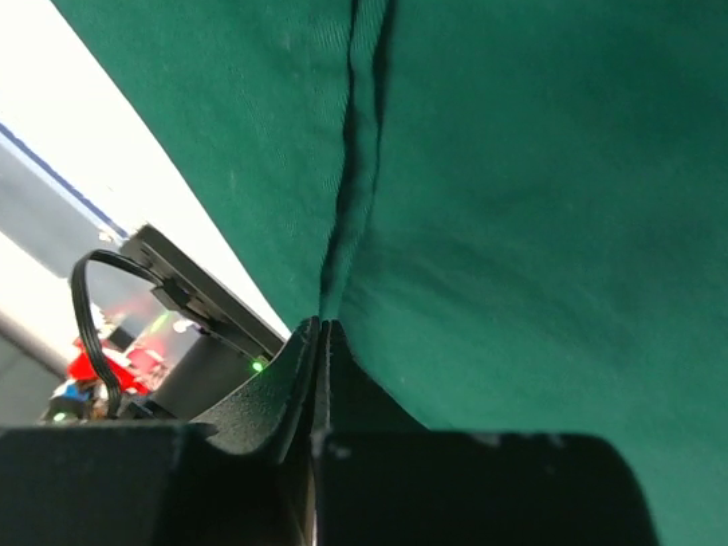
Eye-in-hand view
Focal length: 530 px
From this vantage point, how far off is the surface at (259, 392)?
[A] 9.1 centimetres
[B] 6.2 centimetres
[A] 9.1 centimetres
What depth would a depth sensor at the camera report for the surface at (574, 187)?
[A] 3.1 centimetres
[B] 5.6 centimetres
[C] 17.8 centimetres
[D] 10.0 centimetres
[D] 10.0 centimetres
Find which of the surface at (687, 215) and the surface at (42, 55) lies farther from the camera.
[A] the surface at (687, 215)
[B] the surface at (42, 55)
[B] the surface at (42, 55)
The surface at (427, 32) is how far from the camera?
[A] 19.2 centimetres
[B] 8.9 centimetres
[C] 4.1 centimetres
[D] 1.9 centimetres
[B] 8.9 centimetres
